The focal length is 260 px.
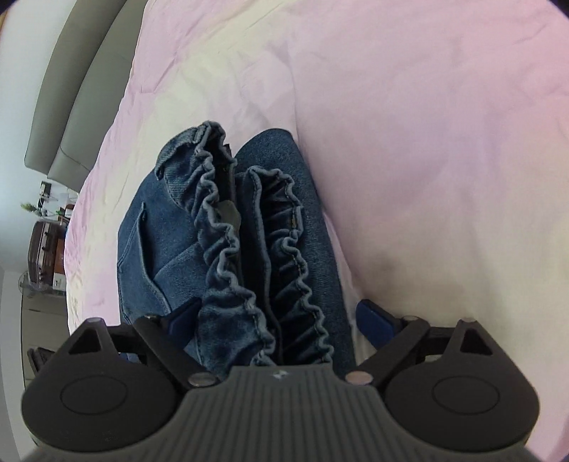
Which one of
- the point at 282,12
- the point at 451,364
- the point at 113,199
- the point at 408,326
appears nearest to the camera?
the point at 451,364

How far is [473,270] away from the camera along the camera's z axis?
10.5 cm

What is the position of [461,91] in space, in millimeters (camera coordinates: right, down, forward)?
(104, -86, 112)

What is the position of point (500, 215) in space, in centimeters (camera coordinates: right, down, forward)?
(10.5, -1.2, 9.8)

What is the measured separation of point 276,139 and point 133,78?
2.507 ft

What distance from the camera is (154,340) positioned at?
2.81 inches

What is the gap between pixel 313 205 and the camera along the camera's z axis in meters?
0.153

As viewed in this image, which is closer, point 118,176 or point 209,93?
point 209,93

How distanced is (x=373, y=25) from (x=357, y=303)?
0.203m

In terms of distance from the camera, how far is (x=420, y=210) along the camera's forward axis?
5.00 inches

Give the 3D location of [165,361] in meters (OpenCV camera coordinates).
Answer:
(-0.033, 0.034, 0.062)

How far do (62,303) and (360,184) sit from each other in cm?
380.0

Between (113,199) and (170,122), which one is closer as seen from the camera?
(170,122)

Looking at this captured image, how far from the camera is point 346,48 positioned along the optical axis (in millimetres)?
167

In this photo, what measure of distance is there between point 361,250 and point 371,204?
2.7 cm

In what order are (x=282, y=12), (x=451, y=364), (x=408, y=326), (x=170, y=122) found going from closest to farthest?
(x=451, y=364) → (x=408, y=326) → (x=282, y=12) → (x=170, y=122)

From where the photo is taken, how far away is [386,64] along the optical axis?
0.477 ft

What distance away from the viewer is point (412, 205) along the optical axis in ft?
0.426

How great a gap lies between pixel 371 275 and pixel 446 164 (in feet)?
0.244

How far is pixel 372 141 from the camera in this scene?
0.489 ft

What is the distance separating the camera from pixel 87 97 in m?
0.801

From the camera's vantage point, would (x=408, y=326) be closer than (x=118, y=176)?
Yes

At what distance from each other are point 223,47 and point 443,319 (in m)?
0.417
